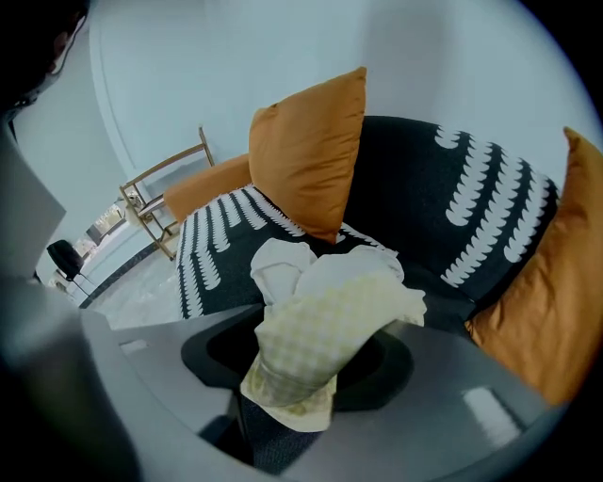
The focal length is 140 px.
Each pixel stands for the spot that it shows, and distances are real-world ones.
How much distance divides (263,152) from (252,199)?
21.8cm

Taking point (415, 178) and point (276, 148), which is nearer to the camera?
point (415, 178)

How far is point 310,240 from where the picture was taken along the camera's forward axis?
14.41 inches

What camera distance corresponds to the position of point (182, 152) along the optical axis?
26.52 inches

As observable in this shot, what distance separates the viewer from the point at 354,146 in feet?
0.779

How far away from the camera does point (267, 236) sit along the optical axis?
39.1cm

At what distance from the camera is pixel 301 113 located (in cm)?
24.8

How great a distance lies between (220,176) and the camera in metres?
0.617

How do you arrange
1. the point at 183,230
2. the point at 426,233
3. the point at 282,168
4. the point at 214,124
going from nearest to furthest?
the point at 426,233
the point at 282,168
the point at 183,230
the point at 214,124

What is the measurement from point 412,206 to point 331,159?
191 mm

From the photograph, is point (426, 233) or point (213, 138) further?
point (213, 138)

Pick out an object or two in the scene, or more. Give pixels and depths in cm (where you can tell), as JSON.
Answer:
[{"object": "cloth", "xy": [324, 324]}, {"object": "patterned seat", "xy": [218, 246], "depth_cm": 39.4}]

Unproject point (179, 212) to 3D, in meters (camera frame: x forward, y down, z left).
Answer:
(0.565, -0.131, 0.596)

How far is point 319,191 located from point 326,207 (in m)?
0.037

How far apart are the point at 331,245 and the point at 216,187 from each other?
632 mm

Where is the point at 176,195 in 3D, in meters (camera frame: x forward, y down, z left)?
(0.527, -0.205, 0.586)

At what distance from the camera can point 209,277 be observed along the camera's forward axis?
12.45 inches

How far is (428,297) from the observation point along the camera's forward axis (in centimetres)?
21.1
